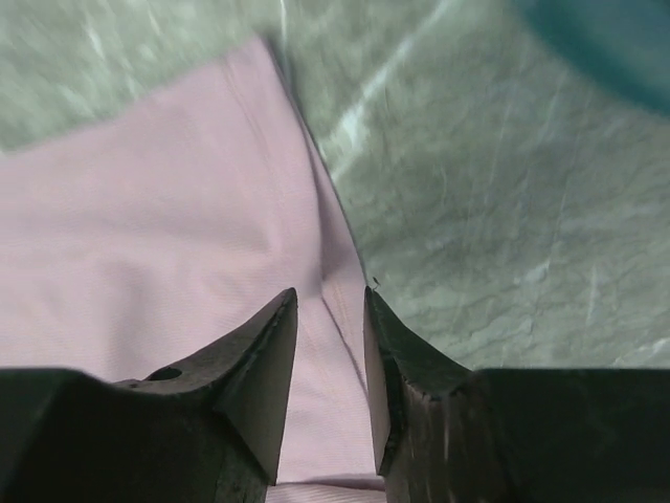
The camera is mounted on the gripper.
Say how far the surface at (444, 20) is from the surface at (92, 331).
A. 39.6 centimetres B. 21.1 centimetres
B. 21.1 centimetres
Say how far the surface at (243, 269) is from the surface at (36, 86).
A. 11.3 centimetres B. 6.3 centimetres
A. 11.3 centimetres
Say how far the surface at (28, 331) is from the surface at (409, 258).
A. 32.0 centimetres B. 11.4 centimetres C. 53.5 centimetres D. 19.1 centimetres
D. 19.1 centimetres
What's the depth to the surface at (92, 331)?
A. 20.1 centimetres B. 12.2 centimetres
A. 20.1 centimetres
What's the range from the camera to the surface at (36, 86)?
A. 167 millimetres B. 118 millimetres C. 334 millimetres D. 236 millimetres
A. 167 millimetres
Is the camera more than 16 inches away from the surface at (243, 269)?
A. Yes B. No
B. No
